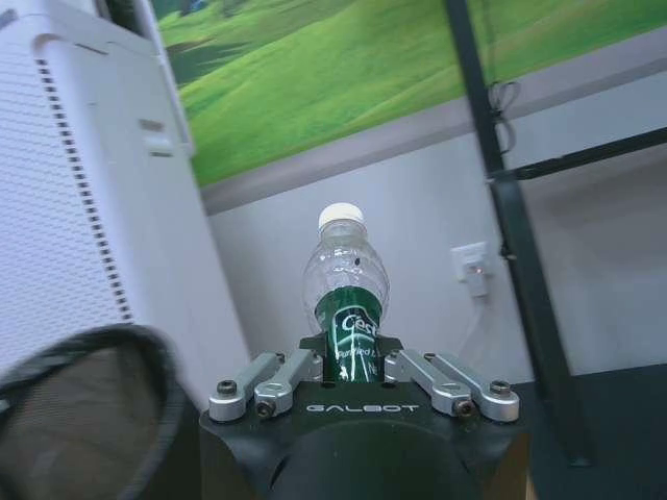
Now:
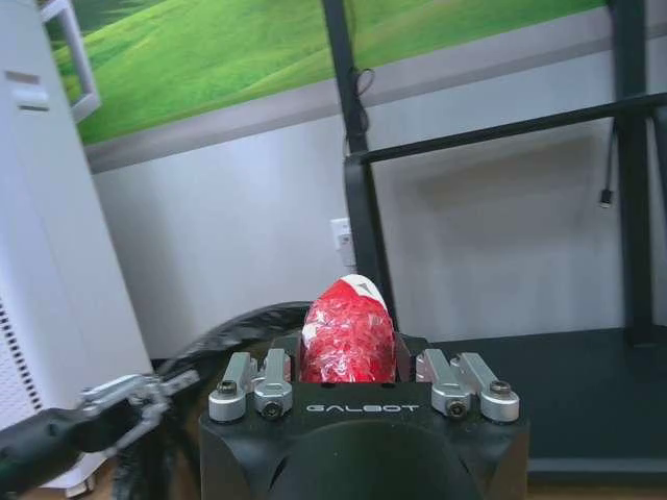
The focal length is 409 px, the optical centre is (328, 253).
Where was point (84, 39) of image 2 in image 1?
[181, 91]
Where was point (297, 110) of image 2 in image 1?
[408, 138]
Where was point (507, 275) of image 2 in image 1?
[661, 293]
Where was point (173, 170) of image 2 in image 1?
[273, 211]
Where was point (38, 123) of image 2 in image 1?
[164, 169]
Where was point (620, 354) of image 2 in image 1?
out of view
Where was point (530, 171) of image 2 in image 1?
out of view
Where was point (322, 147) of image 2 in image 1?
[437, 173]
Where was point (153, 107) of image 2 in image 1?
[251, 150]
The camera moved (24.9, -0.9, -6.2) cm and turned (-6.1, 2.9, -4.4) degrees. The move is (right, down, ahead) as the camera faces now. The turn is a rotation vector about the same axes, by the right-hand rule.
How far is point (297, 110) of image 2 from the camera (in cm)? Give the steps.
Same point in image 1: (408, 138)
Lens distortion: small
Without the rotation = (408, 138) rotated by (6.1, -2.9, 4.4) degrees = (400, 97)
Disparity in x = 400 − 297 = 103 px
Pixels from centre = 400 − 328 = 72 px
Depth = (focal length × move right − pixels from centre × move ahead) / disparity = (409 × 24.9 − 72 × (-6.2)) / 103 = (10184.1 − (-446.4)) / 103 = 10630.5 / 103 = 103.2 cm
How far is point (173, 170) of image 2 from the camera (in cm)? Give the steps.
Same point in image 1: (273, 211)
Lens distortion: small
Without the rotation = (273, 211) rotated by (6.1, -2.9, 4.4) degrees = (256, 161)
Disparity in x = 256 − 173 = 83 px
Pixels from centre = 256 − 328 = -72 px
Depth = (focal length × move right − pixels from centre × move ahead) / disparity = (409 × 24.9 − (-72) × (-6.2)) / 83 = (10184.1 − 446.4) / 83 = 9737.7 / 83 = 117.3 cm
